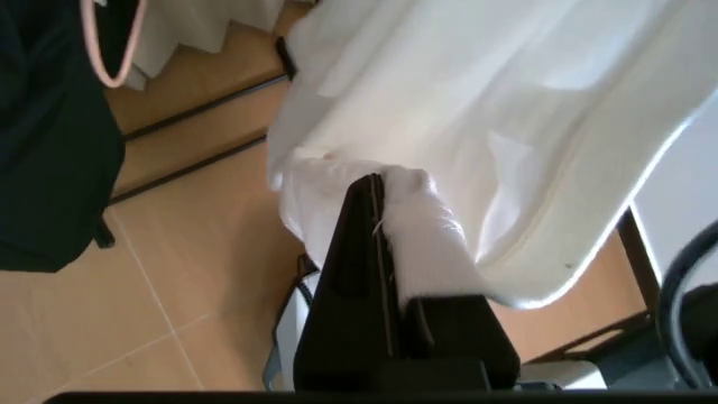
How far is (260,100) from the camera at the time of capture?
1225mm

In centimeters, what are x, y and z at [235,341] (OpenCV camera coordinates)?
(-40.9, 46.7, 122.0)

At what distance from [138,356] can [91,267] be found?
325 mm

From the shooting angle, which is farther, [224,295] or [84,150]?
[224,295]

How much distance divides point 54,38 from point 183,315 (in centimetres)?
101.3

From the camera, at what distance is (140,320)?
1.18 meters

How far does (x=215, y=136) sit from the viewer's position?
120.1cm

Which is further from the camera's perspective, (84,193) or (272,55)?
(272,55)

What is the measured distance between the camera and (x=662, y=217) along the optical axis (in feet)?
4.38

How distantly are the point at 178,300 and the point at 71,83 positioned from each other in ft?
2.99

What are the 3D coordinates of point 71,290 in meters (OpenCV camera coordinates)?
(-0.910, 0.279, 1.150)

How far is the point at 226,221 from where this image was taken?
3.983 feet

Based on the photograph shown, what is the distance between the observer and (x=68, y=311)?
1150mm

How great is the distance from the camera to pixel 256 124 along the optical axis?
4.017 ft

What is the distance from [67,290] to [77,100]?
3.156 ft

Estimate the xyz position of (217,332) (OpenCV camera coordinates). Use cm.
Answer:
(-46.7, 43.5, 121.3)

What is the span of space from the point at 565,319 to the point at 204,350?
1.36m

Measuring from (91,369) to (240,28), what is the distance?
1215 mm

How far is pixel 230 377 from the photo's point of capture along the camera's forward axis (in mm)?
1214

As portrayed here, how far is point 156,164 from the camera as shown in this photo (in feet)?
3.84

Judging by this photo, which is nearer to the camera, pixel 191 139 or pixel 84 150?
pixel 84 150
